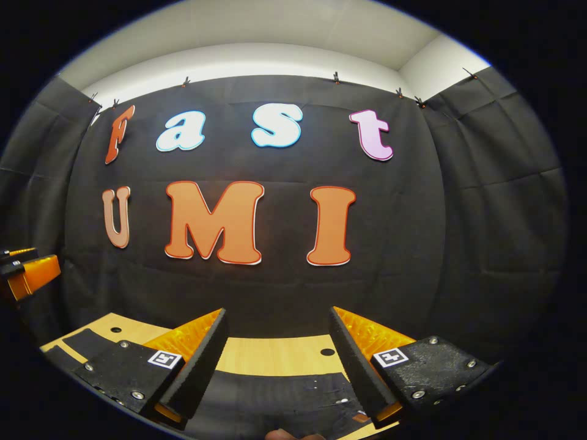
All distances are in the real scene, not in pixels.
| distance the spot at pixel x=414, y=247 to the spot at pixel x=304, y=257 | 47cm. |
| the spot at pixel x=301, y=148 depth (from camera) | 67cm. |
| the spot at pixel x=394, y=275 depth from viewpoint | 69cm. |
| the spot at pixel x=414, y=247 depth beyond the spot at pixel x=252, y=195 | 9cm. |
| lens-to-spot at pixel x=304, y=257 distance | 63cm. |
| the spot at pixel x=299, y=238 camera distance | 63cm. |
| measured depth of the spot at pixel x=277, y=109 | 68cm. |
